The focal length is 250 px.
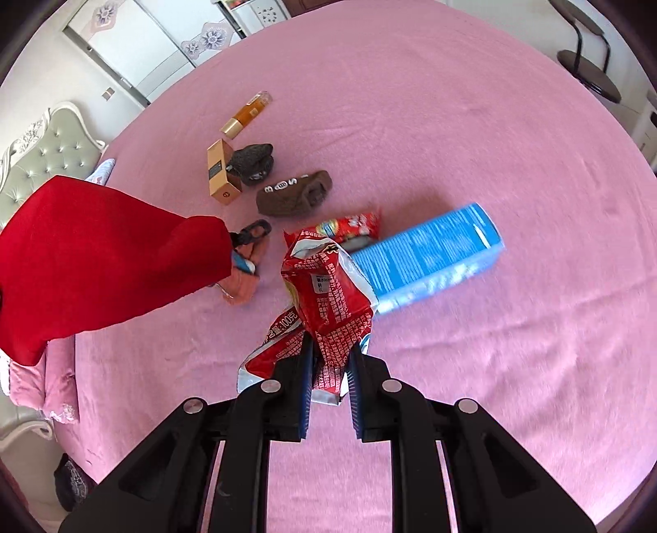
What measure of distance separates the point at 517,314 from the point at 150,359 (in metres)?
0.49

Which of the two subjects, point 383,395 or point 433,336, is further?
point 433,336

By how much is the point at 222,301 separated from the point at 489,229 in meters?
0.30

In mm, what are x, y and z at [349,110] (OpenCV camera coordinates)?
(34, -252, 324)

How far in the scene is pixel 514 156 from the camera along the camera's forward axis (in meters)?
0.21

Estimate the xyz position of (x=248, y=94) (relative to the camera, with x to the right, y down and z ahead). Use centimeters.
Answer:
(-18.7, -42.8, 46.4)

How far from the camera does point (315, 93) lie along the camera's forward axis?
37.1 centimetres

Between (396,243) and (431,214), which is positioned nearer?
(396,243)

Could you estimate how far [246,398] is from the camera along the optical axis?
0.224 feet

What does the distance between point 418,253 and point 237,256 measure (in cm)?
18.9

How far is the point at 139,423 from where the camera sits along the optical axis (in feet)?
0.99

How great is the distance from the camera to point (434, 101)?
0.28 m

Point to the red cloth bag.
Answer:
[103,258]

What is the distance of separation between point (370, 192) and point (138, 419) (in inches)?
20.85

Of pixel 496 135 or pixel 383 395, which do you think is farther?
pixel 496 135

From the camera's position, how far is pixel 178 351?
0.30 meters

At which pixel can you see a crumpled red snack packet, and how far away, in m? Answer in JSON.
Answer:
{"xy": [329, 295], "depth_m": 0.105}

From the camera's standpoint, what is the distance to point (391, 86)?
12.37 inches

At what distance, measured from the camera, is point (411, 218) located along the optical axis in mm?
240

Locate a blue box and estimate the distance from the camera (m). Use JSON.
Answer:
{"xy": [427, 254], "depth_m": 0.180}
